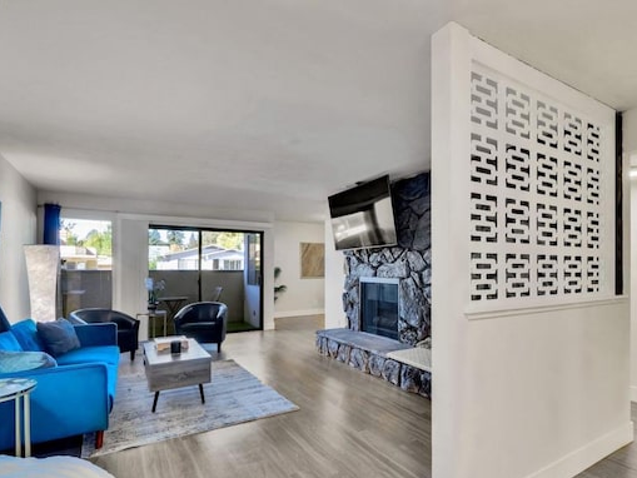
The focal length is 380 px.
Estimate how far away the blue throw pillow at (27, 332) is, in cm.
319.9
